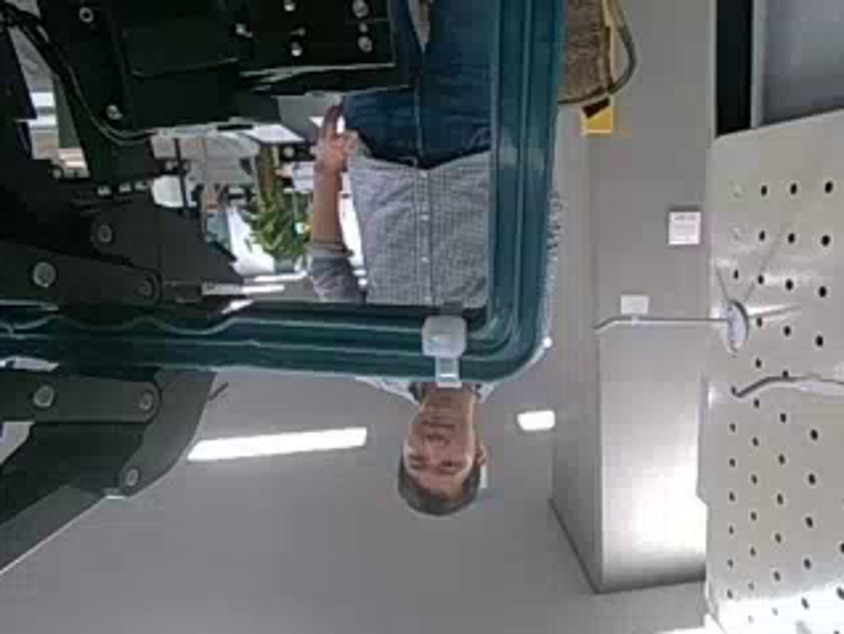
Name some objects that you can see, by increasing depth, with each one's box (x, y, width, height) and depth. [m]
- metal pegboard hook: [595, 300, 156, 55], 0.411 m
- brown bag: [560, 0, 53, 103], 1.789 m
- green potted plant: [249, 186, 64, 85], 7.426 m

